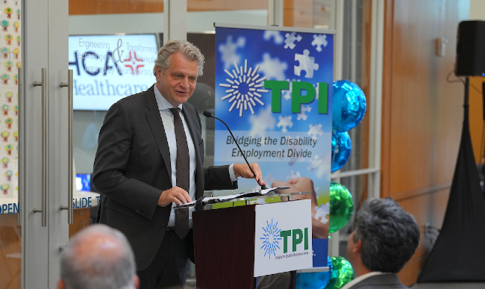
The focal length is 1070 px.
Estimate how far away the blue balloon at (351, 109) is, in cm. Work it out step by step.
Endpoints: (347, 80), (347, 131)
Physical size ≈ 36.5 cm
Size in pixels = 131 - 80 = 51 px
Depth = focal length × physical size / size in pixels = 1070 × 36.5 / 51 = 765.8 cm
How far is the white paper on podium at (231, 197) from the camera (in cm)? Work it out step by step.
Endpoints: (176, 205), (276, 191)
Physical size ≈ 34.3 cm
Size in pixels = √((276 - 176)² + (205 - 191)²) = 101 px
Depth = focal length × physical size / size in pixels = 1070 × 34.3 / 101 = 363.4 cm
